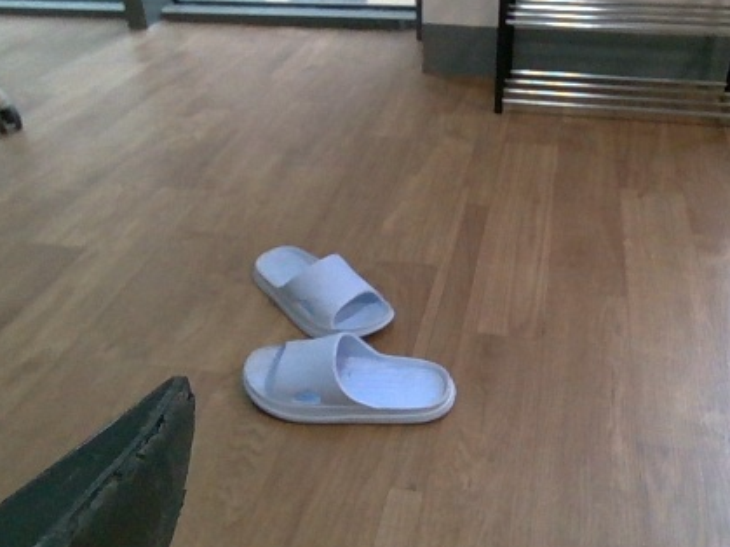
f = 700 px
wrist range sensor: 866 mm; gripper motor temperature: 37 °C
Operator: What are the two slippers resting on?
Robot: The two slippers are resting on the wood-look floor.
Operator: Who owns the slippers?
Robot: I can't tell from the photo who owns the slippers.
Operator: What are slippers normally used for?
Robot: Wearing on the feet, usually indoors.
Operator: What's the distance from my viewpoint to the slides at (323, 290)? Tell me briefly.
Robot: It's about 89 cm away.
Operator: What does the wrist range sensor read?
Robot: The wrist range sensor reads 866 mm.
